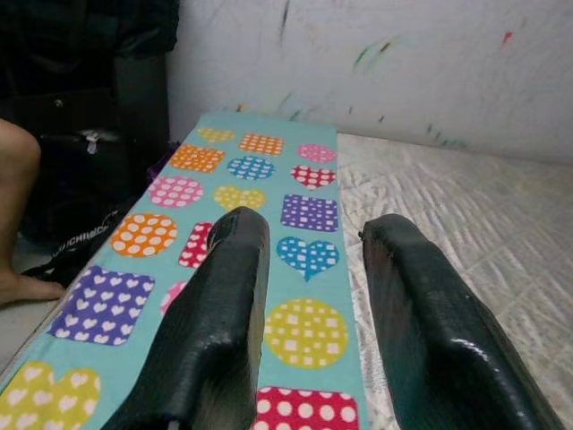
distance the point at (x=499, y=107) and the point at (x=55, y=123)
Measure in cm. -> The distance is about 143.5 centimeters.
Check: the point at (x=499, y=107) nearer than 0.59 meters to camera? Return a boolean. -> False
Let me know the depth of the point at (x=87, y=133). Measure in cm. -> Roughly 104.4 centimeters from the viewpoint.
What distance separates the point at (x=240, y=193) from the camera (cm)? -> It's roughly 89.5 centimeters from the lens.
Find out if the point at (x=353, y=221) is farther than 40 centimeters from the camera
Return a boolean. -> True
